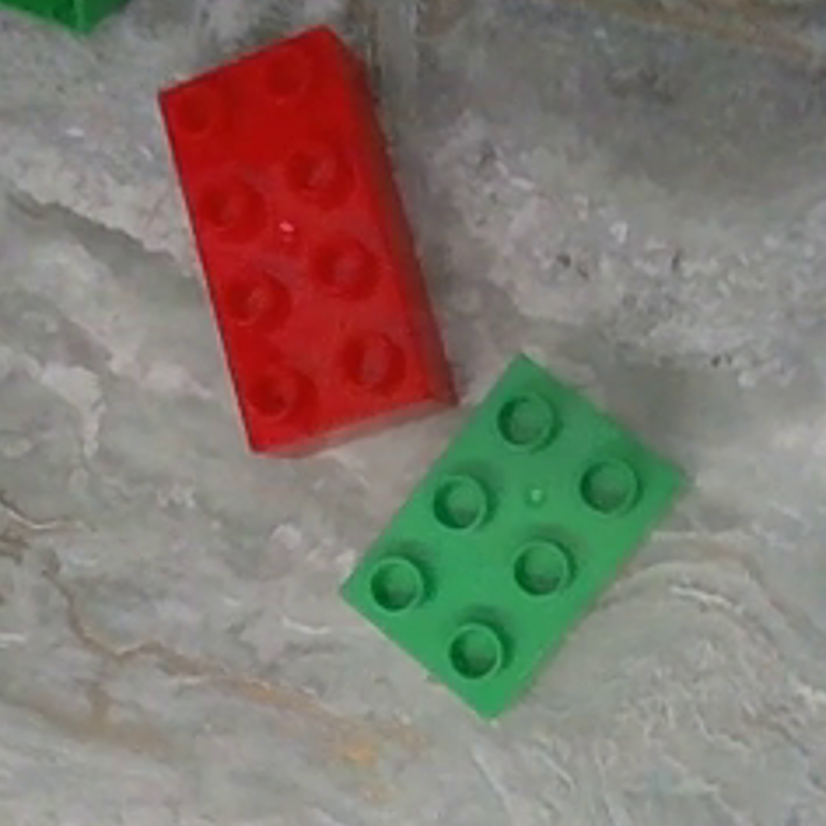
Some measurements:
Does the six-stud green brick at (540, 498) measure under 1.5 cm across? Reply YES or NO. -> NO
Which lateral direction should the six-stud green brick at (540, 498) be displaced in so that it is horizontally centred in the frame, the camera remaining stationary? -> left
